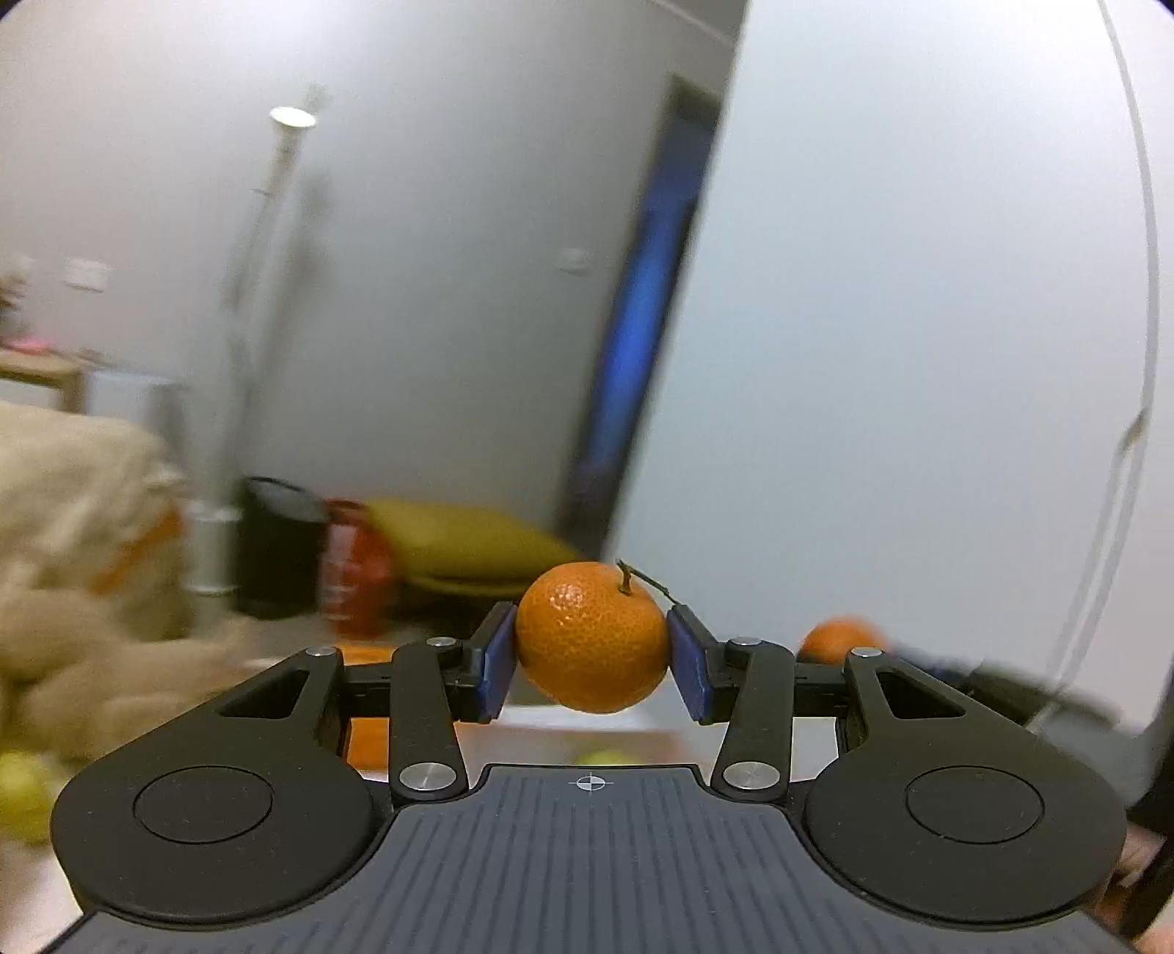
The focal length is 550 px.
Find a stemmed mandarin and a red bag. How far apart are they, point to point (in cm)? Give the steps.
Stemmed mandarin: at (591, 637), depth ≈ 12.6 cm
Red bag: at (356, 566), depth ≈ 148.8 cm
Offset in the image plane ≈ 69.8 cm
Depth offset = 148.8 - 12.6 = 136.2 cm
Straight-line distance = sqrt(offset in the image plane^2 + depth offset^2) = sqrt(69.8^2 + 136.2^2) = 153.0 cm
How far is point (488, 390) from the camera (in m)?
1.92
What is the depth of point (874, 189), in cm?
62.4
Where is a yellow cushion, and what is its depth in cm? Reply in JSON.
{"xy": [470, 544], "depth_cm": 154.9}
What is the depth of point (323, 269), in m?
1.55
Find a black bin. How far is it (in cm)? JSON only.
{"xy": [279, 544], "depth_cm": 141.3}
